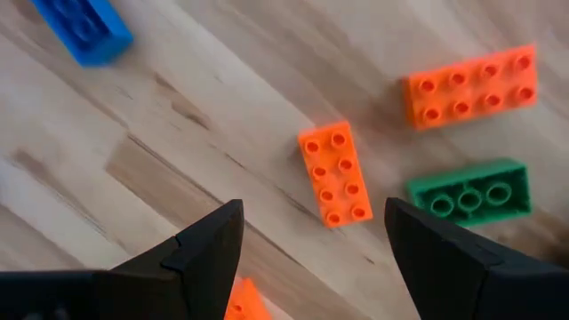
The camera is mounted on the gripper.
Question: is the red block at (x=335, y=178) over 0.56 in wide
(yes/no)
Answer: yes

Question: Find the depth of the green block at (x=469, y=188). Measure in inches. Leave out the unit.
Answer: 6.6

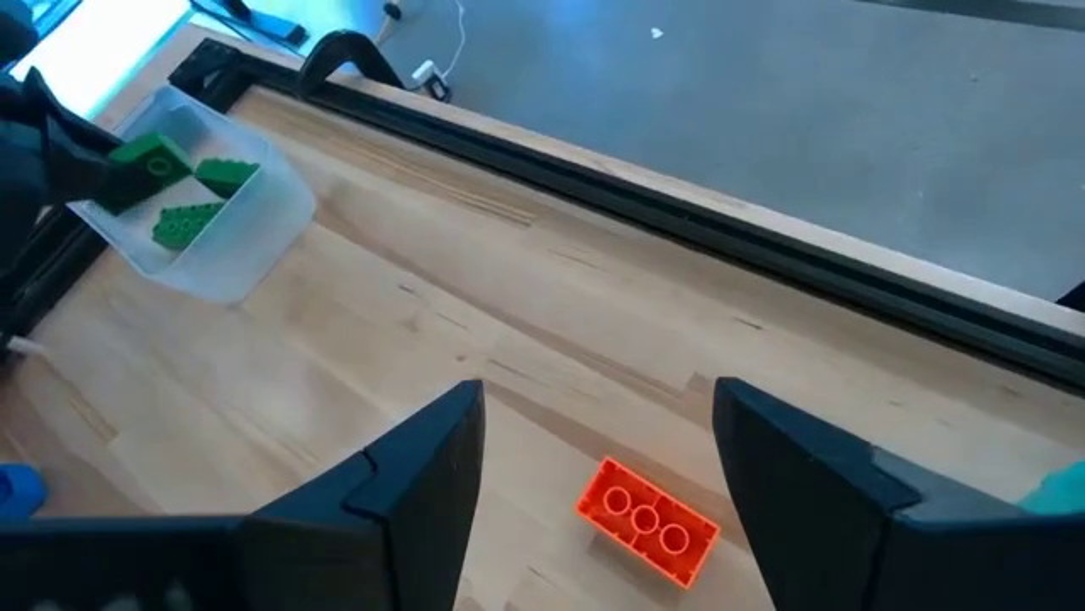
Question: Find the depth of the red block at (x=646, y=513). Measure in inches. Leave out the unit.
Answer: 10.8

